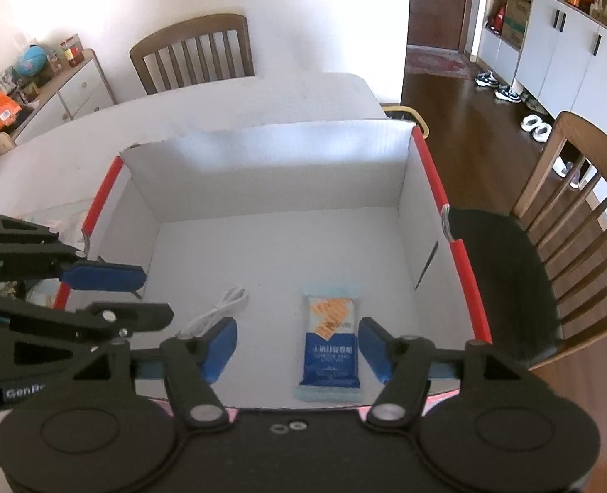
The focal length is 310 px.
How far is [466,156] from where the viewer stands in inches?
58.31

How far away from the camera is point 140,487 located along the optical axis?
0.106ft

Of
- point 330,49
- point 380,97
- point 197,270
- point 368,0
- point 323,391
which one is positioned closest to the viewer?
point 323,391

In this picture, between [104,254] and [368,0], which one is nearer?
[104,254]

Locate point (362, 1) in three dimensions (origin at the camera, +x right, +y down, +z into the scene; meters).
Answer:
(0.222, -0.903, 0.858)

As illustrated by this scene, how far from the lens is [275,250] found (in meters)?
0.305

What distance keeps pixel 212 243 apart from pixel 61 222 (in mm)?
282

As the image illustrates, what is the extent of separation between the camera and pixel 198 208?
1.055 feet

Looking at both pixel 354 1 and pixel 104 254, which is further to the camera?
pixel 354 1

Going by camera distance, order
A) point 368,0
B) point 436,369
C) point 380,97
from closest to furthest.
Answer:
point 436,369, point 368,0, point 380,97

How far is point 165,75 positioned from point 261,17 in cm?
43.7

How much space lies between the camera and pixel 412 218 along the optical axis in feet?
0.875

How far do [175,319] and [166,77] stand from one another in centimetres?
112.7

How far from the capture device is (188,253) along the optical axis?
31.0cm

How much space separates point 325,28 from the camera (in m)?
0.961

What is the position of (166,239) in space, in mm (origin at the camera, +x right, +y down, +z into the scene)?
(-153, -8, 323)

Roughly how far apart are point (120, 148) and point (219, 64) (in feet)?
2.600

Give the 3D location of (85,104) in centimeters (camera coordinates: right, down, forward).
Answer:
(-87.4, -58.0, 92.4)

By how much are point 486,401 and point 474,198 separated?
1.509 m

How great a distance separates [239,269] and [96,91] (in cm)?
127.0

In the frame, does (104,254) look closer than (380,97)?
Yes

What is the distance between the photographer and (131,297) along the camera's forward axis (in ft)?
0.880

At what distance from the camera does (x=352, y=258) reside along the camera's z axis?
29.4 cm
